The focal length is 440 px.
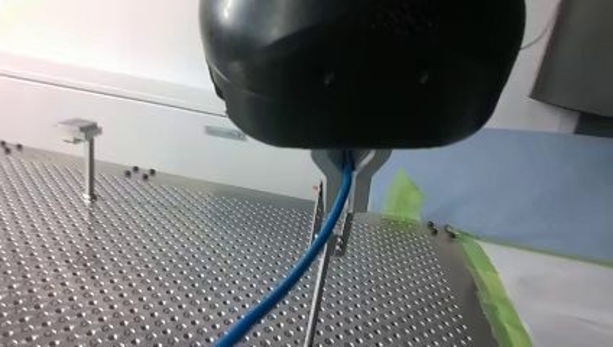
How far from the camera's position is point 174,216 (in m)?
0.632

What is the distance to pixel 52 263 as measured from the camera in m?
0.474

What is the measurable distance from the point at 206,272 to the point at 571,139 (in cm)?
105.4

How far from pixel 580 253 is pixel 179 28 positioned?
1250mm

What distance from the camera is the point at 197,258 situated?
535 millimetres

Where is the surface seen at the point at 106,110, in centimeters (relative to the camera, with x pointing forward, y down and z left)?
(123.5, -21.4, 57.4)

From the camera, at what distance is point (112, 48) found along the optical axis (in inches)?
56.28

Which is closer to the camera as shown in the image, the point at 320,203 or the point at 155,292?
the point at 320,203

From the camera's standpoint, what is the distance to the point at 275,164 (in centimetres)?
124.9

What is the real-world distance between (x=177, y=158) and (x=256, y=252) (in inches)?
30.66

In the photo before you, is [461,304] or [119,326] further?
[461,304]

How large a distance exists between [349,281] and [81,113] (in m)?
1.034

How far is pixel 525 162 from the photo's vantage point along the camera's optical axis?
1070mm

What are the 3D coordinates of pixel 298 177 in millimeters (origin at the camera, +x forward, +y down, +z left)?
(1254, -29, 37)

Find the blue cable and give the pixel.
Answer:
(304, 266)

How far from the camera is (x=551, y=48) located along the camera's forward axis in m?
1.244

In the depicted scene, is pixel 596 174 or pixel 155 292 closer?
pixel 155 292

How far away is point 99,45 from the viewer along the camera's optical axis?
1429 mm
